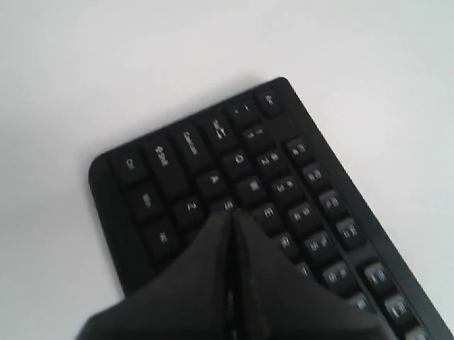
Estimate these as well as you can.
jaw alignment to the keyboard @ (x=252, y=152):
Right: 15 millimeters and up: 2 millimeters
end effector advance needed to reach the keyboard:
97 millimeters
